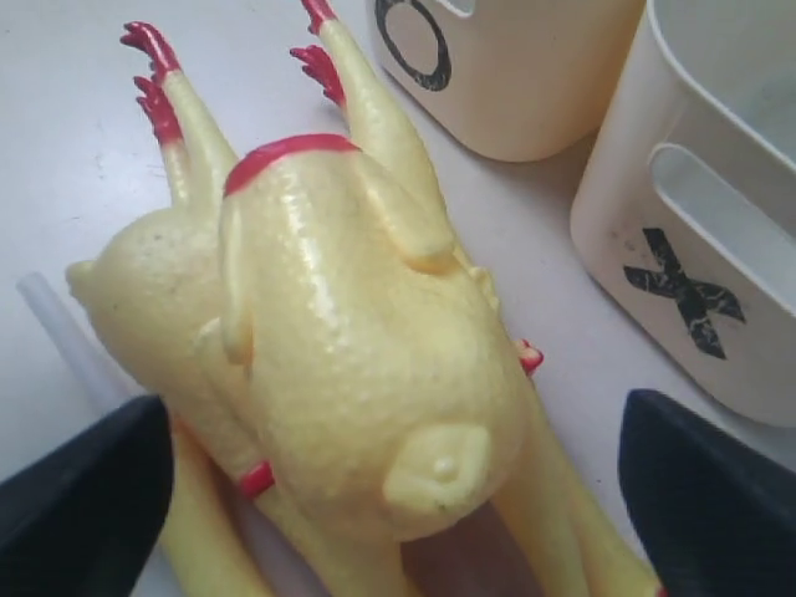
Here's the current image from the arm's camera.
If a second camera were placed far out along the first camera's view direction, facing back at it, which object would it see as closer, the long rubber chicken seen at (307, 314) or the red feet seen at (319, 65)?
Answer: the red feet
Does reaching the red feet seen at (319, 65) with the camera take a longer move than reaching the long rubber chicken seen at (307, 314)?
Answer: yes
